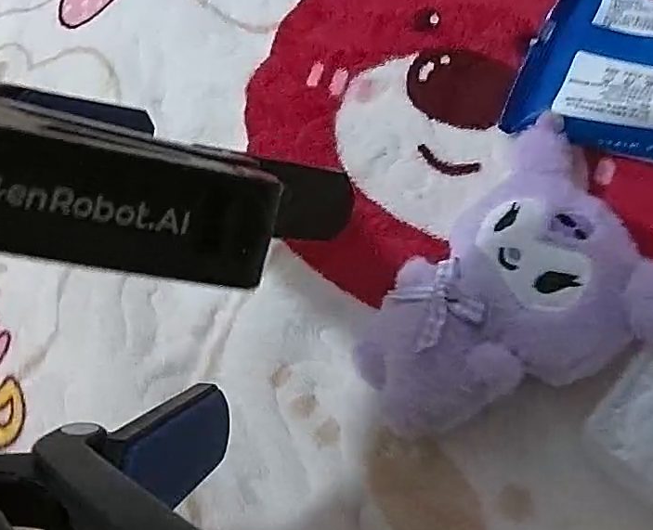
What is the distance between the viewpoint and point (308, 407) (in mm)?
227

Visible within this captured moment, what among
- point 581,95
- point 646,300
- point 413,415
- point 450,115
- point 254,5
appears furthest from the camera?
point 254,5

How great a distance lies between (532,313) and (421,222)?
0.067 metres

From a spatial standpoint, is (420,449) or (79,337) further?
(79,337)

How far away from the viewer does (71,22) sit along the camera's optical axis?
388mm

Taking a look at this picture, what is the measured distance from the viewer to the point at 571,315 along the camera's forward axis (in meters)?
0.176

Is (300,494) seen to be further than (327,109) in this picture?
No

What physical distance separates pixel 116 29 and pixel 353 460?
276 mm

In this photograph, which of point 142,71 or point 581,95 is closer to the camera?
point 581,95

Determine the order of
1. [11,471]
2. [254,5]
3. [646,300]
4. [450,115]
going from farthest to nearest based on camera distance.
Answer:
[254,5] → [450,115] → [646,300] → [11,471]

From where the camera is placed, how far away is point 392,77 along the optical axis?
267mm

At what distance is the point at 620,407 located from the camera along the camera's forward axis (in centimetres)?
17.5

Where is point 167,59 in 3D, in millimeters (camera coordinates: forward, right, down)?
(331, -82, -101)

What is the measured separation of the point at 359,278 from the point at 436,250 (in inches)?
1.11

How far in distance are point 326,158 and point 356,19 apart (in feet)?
0.234

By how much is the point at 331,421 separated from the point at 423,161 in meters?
0.098

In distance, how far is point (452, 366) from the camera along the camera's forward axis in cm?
18.7

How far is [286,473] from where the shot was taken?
220 mm

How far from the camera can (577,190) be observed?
20.6cm

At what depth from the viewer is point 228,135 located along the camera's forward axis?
0.291 meters

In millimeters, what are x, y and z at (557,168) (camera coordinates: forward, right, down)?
(214, 74, -31)

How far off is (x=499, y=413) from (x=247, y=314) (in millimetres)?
98

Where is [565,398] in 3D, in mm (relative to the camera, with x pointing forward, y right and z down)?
(193, 69, 40)
